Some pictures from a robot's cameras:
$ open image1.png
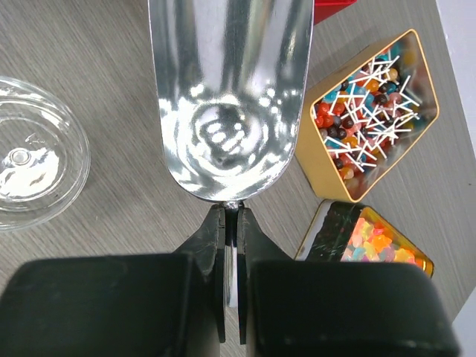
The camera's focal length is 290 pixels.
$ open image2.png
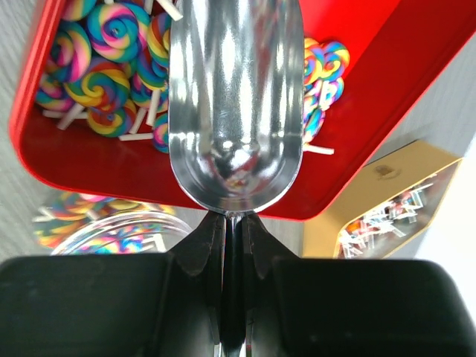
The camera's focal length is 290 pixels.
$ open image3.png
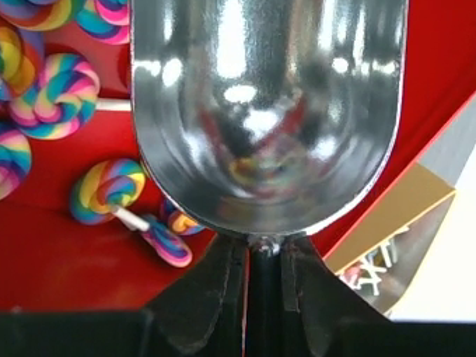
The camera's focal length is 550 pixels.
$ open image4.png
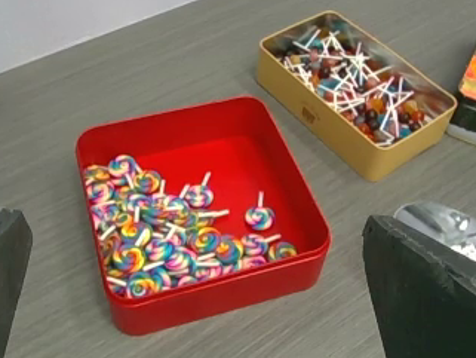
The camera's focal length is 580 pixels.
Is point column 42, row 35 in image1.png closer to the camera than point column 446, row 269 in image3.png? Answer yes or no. yes
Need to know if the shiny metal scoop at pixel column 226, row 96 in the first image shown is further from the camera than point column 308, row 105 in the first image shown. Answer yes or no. no
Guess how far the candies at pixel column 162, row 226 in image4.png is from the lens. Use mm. 510mm
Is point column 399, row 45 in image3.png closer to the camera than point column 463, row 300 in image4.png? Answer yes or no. no
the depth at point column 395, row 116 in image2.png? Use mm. 191mm
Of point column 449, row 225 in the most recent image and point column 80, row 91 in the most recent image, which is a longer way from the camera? point column 80, row 91 in the most recent image
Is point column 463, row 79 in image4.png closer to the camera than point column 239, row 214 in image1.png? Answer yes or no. no
